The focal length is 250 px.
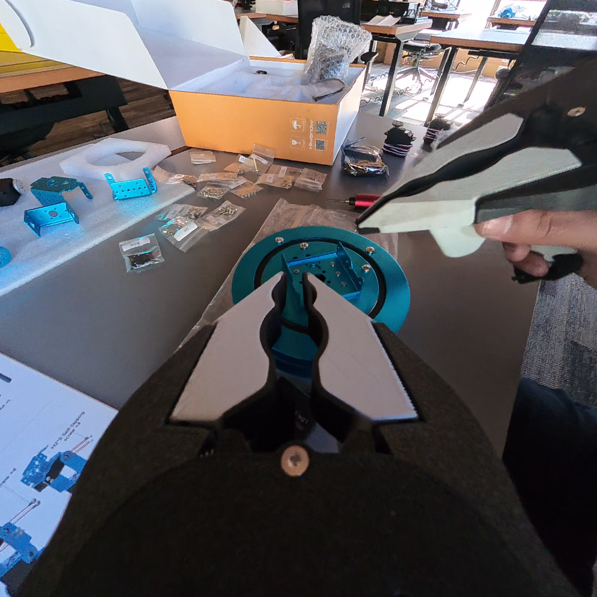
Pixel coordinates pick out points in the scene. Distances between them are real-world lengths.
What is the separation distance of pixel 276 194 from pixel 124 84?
15.763ft

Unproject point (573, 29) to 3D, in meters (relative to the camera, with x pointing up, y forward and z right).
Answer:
(1.377, 1.281, 1.408)

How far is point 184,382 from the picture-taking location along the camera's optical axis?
0.236 ft

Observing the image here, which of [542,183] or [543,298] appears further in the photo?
[543,298]

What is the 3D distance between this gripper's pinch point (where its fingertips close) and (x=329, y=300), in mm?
50

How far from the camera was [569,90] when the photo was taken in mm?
130

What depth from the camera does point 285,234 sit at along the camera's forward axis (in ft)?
0.664

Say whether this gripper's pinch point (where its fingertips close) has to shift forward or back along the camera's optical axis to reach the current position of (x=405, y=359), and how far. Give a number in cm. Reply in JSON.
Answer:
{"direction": "back", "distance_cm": 7.3}

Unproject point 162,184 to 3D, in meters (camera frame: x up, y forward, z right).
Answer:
(0.175, 0.385, -0.209)

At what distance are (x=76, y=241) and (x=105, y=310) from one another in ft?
0.412

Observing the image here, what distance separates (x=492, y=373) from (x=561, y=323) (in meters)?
1.406

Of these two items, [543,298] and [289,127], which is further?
[543,298]

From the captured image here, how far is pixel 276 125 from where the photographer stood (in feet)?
1.340

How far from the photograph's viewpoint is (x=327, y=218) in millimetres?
343

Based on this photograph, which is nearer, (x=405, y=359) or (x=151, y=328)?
(x=405, y=359)

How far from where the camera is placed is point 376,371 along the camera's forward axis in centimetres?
7.6

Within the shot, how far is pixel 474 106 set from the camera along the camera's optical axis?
3.075m

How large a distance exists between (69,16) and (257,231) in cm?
45.2

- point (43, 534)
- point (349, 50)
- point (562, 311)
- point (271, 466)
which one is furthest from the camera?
point (562, 311)

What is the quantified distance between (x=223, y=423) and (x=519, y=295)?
329mm

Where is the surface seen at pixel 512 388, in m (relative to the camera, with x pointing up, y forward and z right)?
(-0.074, 0.205, 0.176)

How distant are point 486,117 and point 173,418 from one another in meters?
0.222

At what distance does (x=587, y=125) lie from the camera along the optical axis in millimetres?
116

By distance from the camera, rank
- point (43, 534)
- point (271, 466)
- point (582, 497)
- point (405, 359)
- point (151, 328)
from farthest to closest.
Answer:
point (582, 497) > point (151, 328) > point (43, 534) > point (405, 359) > point (271, 466)

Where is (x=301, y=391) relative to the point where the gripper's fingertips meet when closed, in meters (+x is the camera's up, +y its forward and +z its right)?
(-0.081, 0.026, 0.002)

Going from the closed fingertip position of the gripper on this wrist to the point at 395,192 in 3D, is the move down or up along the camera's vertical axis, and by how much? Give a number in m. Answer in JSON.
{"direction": "up", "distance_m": 0.052}

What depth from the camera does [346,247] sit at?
0.633 feet
